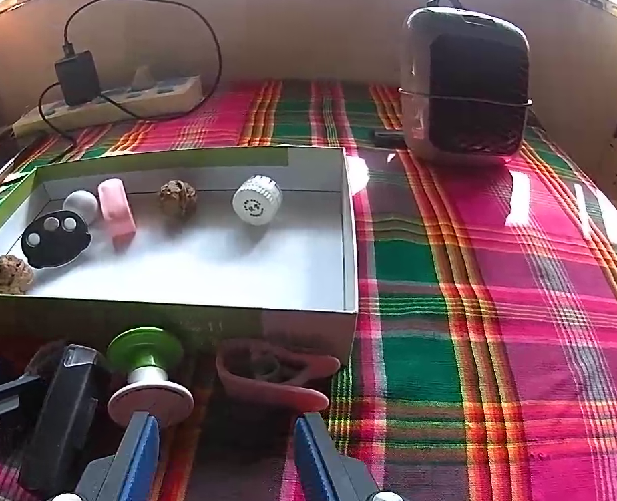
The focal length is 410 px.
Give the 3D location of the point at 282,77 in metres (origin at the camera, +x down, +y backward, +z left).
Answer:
(-0.241, -0.539, 0.026)

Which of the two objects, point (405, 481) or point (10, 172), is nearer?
point (405, 481)

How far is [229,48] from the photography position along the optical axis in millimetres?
512

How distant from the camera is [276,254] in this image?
9.35 inches

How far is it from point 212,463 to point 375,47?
529 millimetres

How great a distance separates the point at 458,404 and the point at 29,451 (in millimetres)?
178

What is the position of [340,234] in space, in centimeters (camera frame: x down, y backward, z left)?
(-1.0, -25.2, -2.0)

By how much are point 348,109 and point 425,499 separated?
1.306ft

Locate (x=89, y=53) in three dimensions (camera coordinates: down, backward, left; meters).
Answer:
(-0.270, -0.437, 0.262)

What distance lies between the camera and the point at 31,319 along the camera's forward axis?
0.559 feet

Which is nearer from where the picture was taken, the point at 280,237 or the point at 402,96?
the point at 280,237

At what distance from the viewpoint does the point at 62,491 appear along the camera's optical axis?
0.113m

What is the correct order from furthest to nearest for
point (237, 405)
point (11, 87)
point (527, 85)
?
1. point (11, 87)
2. point (527, 85)
3. point (237, 405)

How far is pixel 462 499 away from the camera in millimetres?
131

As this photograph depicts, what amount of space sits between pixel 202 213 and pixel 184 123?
0.636 ft

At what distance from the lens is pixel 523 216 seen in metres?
0.289

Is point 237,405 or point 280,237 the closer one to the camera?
point 237,405

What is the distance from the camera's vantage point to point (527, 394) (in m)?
0.169

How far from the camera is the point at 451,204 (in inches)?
11.45

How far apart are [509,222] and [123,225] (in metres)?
0.267

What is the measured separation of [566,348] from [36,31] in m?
0.718

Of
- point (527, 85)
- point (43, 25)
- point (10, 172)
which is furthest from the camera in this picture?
point (43, 25)

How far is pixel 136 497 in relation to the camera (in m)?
0.074
